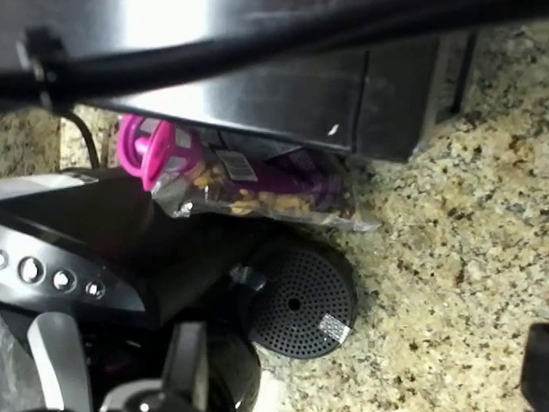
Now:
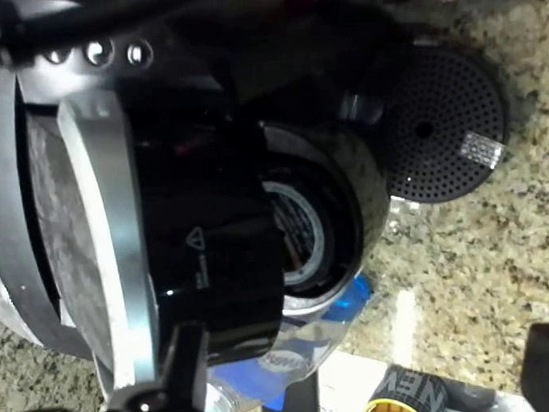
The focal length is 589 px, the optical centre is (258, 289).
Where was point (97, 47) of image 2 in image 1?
[63, 279]
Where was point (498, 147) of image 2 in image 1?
[346, 328]
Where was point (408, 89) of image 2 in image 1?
[286, 272]
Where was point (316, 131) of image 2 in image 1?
[213, 350]
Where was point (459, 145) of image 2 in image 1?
[318, 321]
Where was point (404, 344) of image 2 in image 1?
out of view
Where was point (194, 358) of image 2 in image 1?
on the gripper
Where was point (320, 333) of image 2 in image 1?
out of view
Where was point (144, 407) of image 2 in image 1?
on the gripper
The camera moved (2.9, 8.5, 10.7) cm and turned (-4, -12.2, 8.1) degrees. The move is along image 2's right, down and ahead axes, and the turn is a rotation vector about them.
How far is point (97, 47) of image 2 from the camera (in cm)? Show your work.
Same point in image 1: (63, 279)
Lens distortion: small
With the camera's turn undone = (63, 279) rotated by (4, 12.2, -8.1) degrees = (192, 257)
Disparity in y = 257 - 47 = 210 px
Pixels from centre = 257 - 289 = -32 px
Depth = (focal length · move down - pixels from centre · move ahead) / disparity = (589 · 8.5 - (-32) · 10.7) / 210 = (5006.5 - (-342.4)) / 210 = 5348.9 / 210 = 25.5 cm
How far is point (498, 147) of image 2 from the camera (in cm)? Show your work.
Same point in image 1: (346, 328)
Lens distortion: small
With the camera's turn undone = (346, 328) rotated by (4, 12.2, -8.1) degrees = (482, 265)
Disparity in y = 265 - 147 = 118 px
Pixels from centre = 265 - 289 = -24 px
Depth = (focal length · move down - pixels from centre · move ahead) / disparity = (589 · 8.5 - (-24) · 10.7) / 118 = (5006.5 - (-256.8)) / 118 = 5263.3 / 118 = 44.6 cm
